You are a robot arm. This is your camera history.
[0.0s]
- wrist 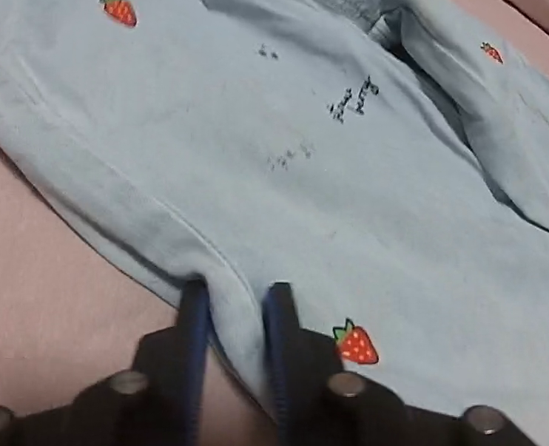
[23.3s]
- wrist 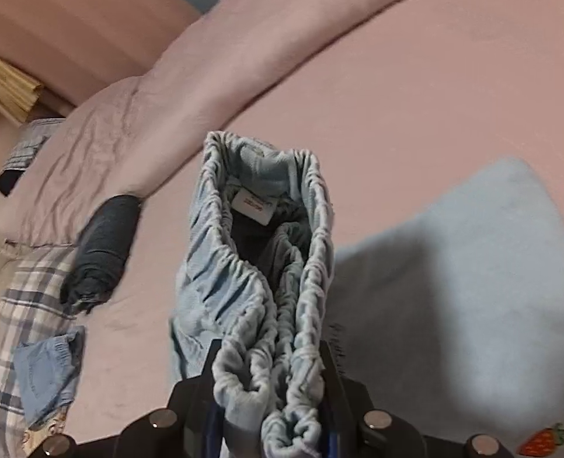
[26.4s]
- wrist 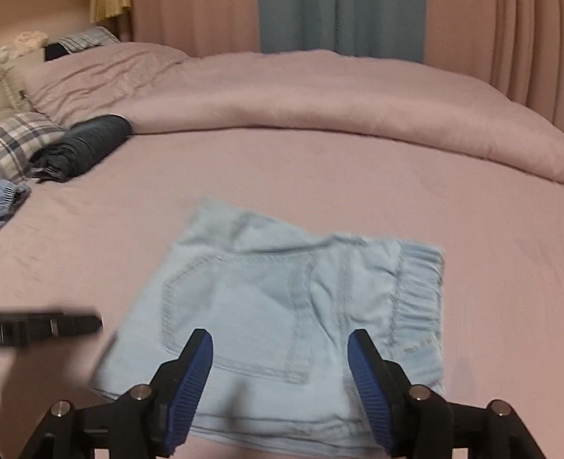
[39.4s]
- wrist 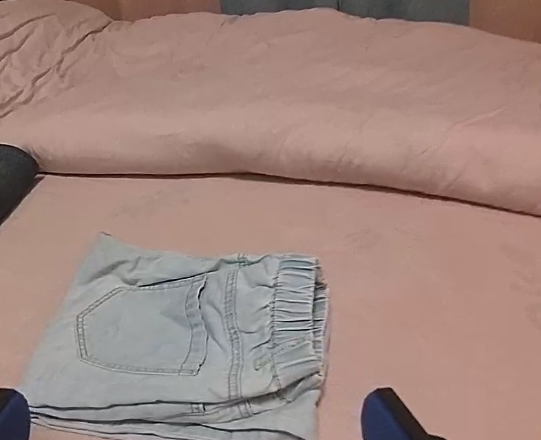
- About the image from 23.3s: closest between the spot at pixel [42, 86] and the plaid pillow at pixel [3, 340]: the plaid pillow at pixel [3, 340]
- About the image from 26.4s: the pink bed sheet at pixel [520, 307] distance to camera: 0.20 m
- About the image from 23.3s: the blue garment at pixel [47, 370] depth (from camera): 0.58 m
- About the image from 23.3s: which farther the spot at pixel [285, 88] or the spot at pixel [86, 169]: the spot at pixel [86, 169]
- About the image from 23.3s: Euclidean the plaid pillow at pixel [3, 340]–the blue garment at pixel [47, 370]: 0.27 m
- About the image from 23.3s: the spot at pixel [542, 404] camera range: 0.10 m
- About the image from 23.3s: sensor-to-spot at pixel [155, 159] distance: 0.65 m
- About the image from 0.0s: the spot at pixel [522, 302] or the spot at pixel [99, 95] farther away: the spot at pixel [522, 302]
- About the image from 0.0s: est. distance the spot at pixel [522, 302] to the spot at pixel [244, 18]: 0.17 m
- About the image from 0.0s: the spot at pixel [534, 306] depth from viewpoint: 0.17 m
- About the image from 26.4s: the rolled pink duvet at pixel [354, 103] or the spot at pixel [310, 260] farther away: the rolled pink duvet at pixel [354, 103]
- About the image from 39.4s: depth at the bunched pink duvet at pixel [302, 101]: 0.61 m
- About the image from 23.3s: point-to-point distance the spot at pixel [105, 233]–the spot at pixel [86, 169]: 0.48 m
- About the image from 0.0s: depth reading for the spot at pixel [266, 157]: 0.15 m
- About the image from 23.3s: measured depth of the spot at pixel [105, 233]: 0.62 m
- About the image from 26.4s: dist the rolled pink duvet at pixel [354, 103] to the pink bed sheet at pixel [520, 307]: 0.44 m
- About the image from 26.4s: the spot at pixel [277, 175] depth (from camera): 0.41 m
